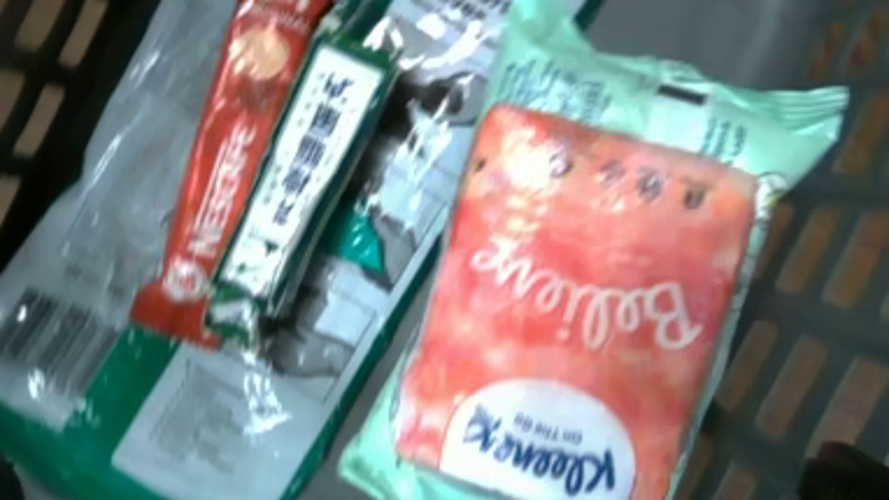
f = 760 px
From the camera's view, which of left or right makes the statement 'the pale green printed plastic packet seen at <764, 129> lies to the ___ of the barcode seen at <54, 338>' true?
Answer:
right
Loading items starting from the right side of the image, is the pale green printed plastic packet seen at <764, 129> loaded after or before the barcode?
Answer:
before
Looking from the bottom of the picture upward, is the pale green printed plastic packet seen at <764, 129> seen earlier than the barcode?
Answer:
no
